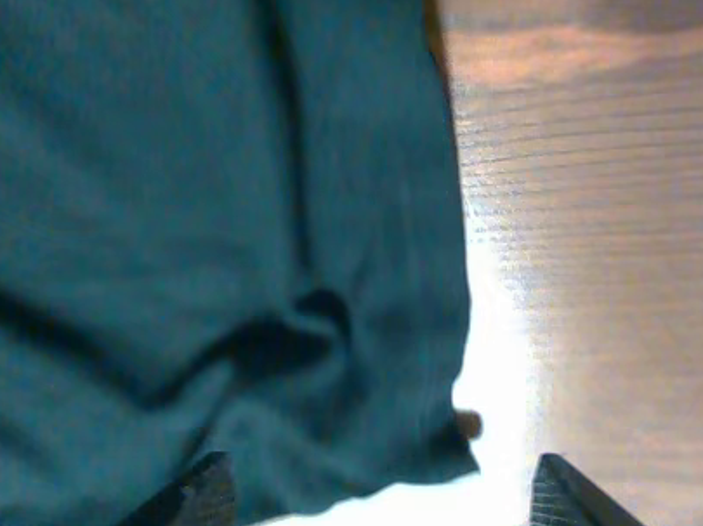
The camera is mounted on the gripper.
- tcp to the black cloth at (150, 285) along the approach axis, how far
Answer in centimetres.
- 12.4 cm
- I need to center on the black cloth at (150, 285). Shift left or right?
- left
